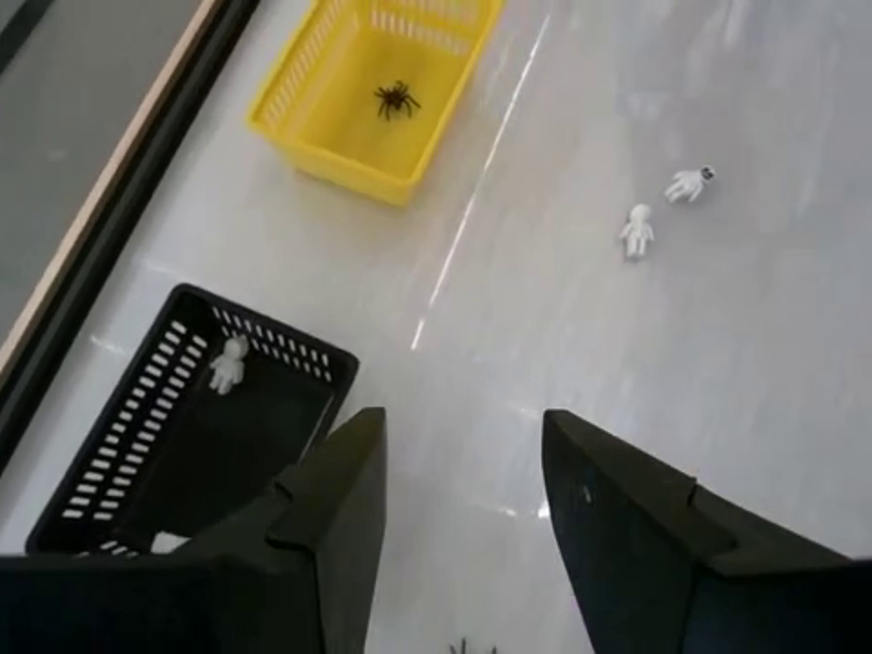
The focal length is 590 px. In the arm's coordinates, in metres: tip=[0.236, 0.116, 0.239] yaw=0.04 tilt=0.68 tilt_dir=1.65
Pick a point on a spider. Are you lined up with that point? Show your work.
Spider: pixel (395, 97)
Spot straight below the gripper: (446, 504)
Error right in the image ≈ -0.031 m
Error up in the image ≈ 0.274 m
Image right, in the arm's axes = (cos(yaw), sin(yaw)) = (cos(0.04), sin(0.04)) = (0.999, 0.040)
Image up, in the arm's axes = (-sin(yaw), cos(yaw)) = (-0.040, 0.999)
Move = error right × image right + error up × image up = -0.031 × (0.999, 0.040) + 0.274 × (-0.040, 0.999) = (-0.042, 0.272) m
Goal = tip + move = (0.236, 0.116) + (-0.042, 0.272) = (0.194, 0.388) m
Length of the move = √((-0.042)² + 0.272²) = 0.275 m
Lined up (within 0.02 m)? 0.275 ≥ 0.02, so no
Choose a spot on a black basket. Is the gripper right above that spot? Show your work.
Black basket: pixel (188, 445)
Spot straight below the gripper: (446, 504)
Error right in the image ≈ -0.152 m
Error up in the image ≈ 0.033 m
Image right, in the arm's axes = (cos(yaw), sin(yaw)) = (cos(0.04), sin(0.04)) = (0.999, 0.040)
Image up, in the arm's axes = (-sin(yaw), cos(yaw)) = (-0.040, 0.999)
Move = error right × image right + error up × image up = -0.152 × (0.999, 0.040) + 0.033 × (-0.040, 0.999) = (-0.153, 0.027) m
Goal = tip + move = (0.236, 0.116) + (-0.153, 0.027) = (0.083, 0.143) m
Length of the move = √((-0.153)² + 0.027²) = 0.155 m
Lined up (within 0.02 m)? 0.155 ≥ 0.02, so no
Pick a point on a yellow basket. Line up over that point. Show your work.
Yellow basket: pixel (369, 44)
Spot straight below the gripper: (446, 504)
Error right in the image ≈ -0.049 m
Error up in the image ≈ 0.321 m
Image right, in the arm's axes = (cos(yaw), sin(yaw)) = (cos(0.04), sin(0.04)) = (0.999, 0.040)
Image up, in the arm's axes = (-sin(yaw), cos(yaw)) = (-0.040, 0.999)
Move = error right × image right + error up × image up = -0.049 × (0.999, 0.040) + 0.321 × (-0.040, 0.999) = (-0.062, 0.319) m
Goal = tip + move = (0.236, 0.116) + (-0.062, 0.319) = (0.174, 0.435) m
Length of the move = √((-0.062)² + 0.319²) = 0.325 m
Lined up before the move (within 0.02 m)? 0.325 ≥ 0.02, so no
